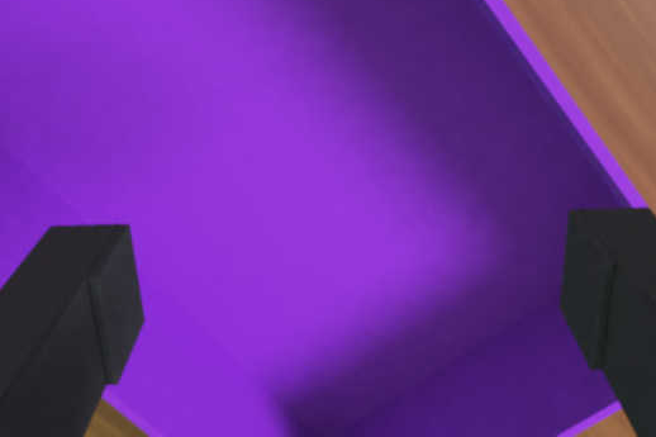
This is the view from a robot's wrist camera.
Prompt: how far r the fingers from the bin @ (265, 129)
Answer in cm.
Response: 10.6 cm

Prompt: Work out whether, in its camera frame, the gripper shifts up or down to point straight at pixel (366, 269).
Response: down

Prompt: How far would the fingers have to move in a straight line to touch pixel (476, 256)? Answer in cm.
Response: 13.1 cm

